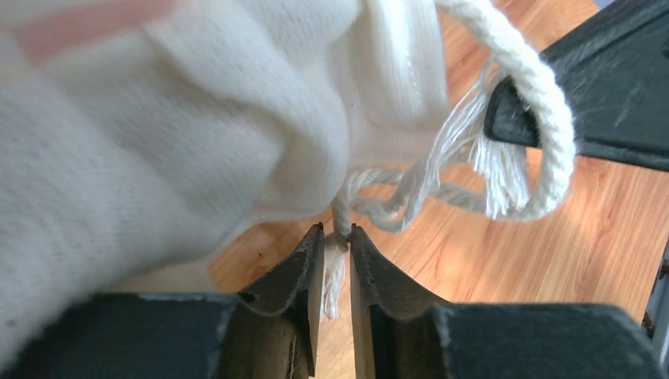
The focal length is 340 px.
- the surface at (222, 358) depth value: 3.0 cm.
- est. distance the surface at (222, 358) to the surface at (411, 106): 6.8 cm.
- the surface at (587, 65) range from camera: 6.8 cm.
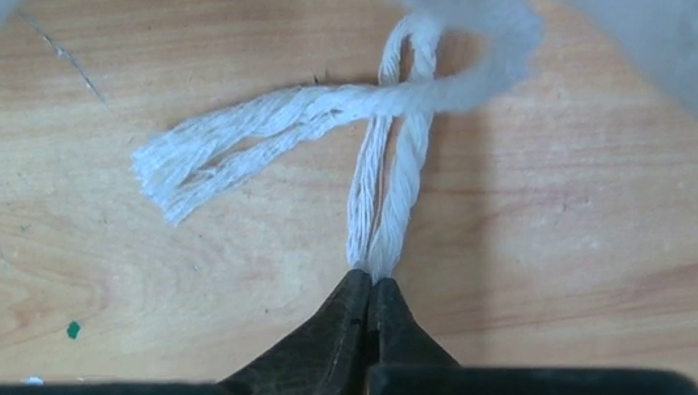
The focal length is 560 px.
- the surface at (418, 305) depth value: 15.0 cm.
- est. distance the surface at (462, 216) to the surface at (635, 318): 5.4 cm.
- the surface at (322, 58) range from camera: 13.7 cm.
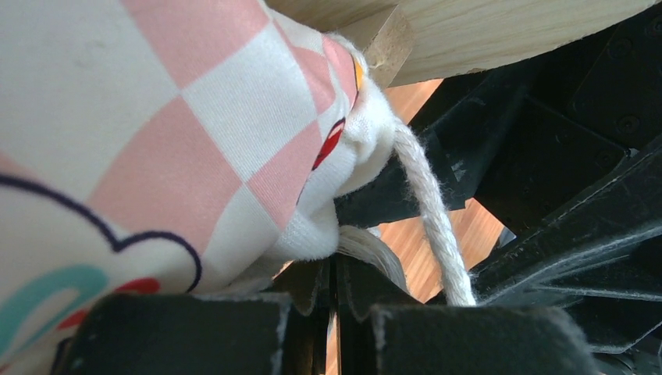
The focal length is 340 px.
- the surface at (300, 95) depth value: 6.0 cm.
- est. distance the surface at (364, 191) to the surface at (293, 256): 4.3 cm.
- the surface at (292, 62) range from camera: 5.9 cm.
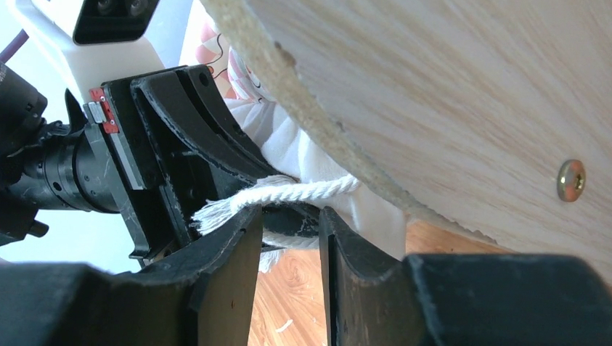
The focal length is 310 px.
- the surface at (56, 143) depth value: 17.1 cm.
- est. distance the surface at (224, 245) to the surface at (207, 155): 6.4 cm.
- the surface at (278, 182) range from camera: 15.8 cm.
